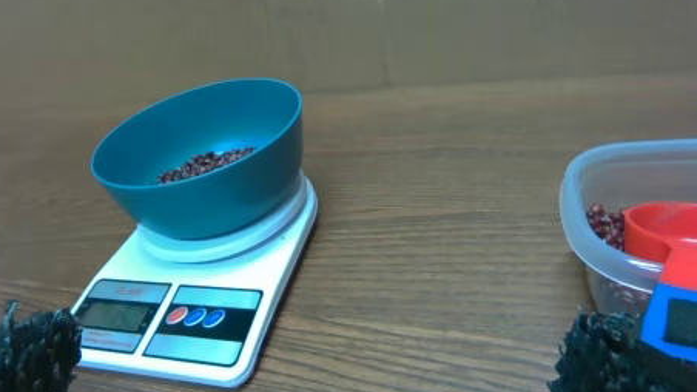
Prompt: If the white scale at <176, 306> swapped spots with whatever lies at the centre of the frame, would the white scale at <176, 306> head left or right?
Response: right

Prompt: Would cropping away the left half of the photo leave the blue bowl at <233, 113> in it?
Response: no

